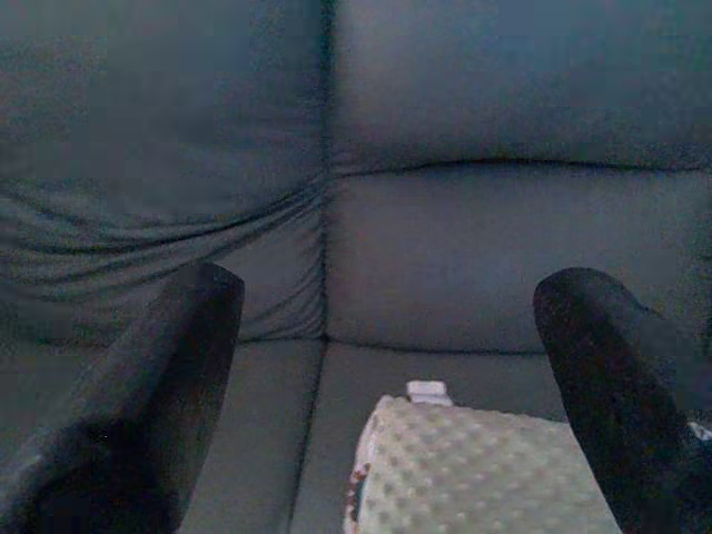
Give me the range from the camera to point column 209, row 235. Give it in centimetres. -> 62
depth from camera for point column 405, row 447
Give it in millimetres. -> 436
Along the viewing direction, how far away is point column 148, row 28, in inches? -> 20
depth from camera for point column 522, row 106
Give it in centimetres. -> 55
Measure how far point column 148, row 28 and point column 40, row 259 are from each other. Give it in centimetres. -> 34
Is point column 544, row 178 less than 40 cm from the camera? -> no
